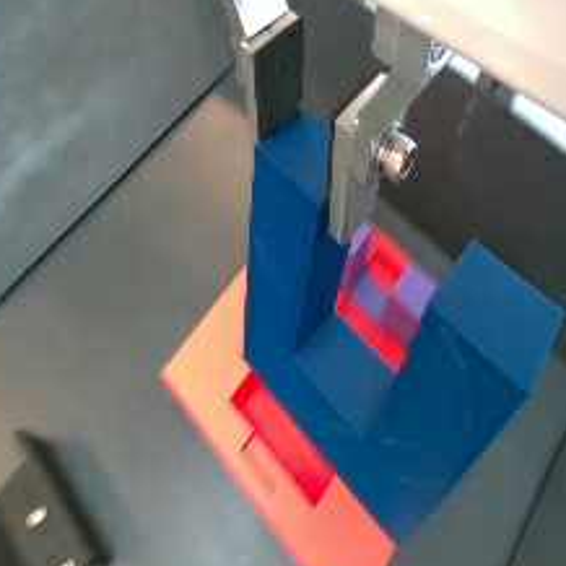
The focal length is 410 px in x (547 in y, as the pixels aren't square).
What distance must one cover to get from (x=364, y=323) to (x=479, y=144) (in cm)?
17.2

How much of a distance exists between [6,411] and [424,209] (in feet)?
1.61

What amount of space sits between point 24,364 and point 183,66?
1.128 feet

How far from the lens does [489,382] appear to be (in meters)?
0.11

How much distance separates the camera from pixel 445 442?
129 mm

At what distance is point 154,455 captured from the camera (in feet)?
1.36

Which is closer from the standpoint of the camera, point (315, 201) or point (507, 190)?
point (315, 201)

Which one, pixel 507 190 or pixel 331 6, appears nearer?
pixel 507 190

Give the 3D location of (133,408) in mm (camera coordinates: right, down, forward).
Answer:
(-158, 100, 432)

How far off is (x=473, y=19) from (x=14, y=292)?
1.805ft

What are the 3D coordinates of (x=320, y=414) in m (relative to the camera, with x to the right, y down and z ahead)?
(0.016, 0.042, 0.175)

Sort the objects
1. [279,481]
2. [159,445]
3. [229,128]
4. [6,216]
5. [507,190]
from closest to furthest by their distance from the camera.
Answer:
[279,481]
[507,190]
[159,445]
[6,216]
[229,128]

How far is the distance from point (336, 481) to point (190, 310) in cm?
21.8

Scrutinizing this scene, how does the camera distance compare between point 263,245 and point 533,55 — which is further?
point 263,245

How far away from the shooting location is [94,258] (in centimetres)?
49.5

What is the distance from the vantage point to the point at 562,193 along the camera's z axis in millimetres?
351

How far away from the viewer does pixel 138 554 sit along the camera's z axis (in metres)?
0.39

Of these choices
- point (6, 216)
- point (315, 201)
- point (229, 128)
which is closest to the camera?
point (315, 201)

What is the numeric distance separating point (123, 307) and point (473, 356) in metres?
0.43

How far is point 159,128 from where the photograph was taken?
0.54 meters

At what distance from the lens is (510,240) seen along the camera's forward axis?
0.41 metres

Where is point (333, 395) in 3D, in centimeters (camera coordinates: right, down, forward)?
(2.1, 3.5, 16.7)

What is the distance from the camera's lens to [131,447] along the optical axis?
1.376 ft
